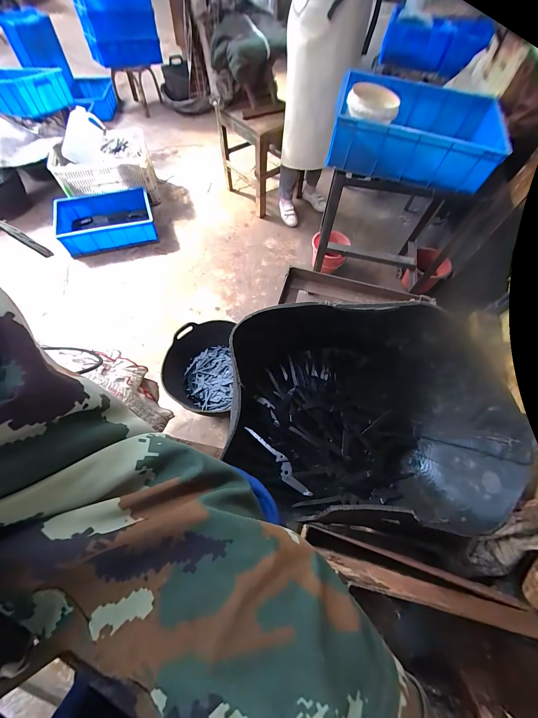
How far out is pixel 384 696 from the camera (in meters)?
0.132

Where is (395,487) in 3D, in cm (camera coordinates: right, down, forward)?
(22.5, 22.8, 47.0)

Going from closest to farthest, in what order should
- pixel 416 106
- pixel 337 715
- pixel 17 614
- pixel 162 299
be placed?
pixel 337 715, pixel 17 614, pixel 416 106, pixel 162 299

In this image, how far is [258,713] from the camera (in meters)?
0.127

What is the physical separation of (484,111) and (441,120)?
5.01 inches

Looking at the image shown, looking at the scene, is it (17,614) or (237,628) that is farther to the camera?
(17,614)

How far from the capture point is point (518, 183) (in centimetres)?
104.2

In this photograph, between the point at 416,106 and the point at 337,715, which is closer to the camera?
the point at 337,715

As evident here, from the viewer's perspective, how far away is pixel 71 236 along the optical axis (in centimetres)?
160.1

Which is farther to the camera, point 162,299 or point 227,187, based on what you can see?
point 227,187

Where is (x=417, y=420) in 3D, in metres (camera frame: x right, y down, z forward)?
(0.277, 0.114, 0.495)

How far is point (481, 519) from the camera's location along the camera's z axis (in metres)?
0.373

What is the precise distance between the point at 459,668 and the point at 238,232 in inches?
81.60

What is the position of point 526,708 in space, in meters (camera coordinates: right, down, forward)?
(0.273, 0.370, 0.281)

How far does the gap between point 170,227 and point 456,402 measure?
200.1 centimetres

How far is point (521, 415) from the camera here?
0.370 metres

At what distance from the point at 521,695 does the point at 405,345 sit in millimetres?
432

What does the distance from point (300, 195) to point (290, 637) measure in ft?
7.118

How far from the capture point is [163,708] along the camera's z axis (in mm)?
140

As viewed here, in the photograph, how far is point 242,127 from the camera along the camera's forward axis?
1592mm

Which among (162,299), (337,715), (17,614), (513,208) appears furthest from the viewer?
(162,299)

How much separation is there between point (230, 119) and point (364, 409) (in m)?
1.975

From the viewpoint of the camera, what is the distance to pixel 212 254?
1.780m
